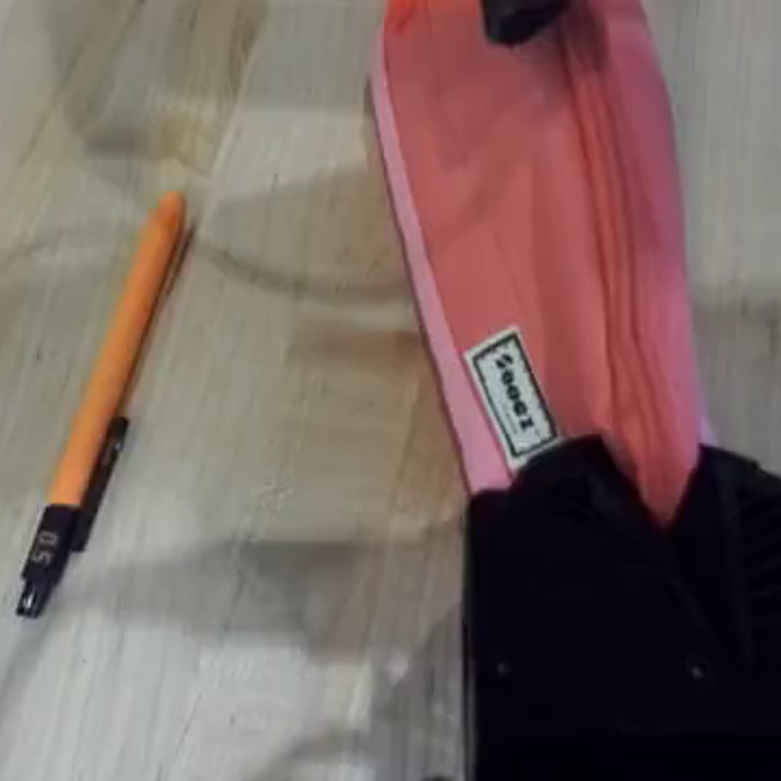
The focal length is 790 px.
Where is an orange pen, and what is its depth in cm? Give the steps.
Pixel: (107, 413)
Endpoints: (31, 617), (182, 194)
Size in pixels = sqrt((182 - 31)^2 + (617 - 194)^2) = 449 px
Real size: about 14.5 cm
Distance = focal length * real size / size in pixels = 790 * 14.5 / 449 = 25.5 cm
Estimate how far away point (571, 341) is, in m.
0.197
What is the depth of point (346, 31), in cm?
30.9
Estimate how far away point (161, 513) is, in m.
0.248
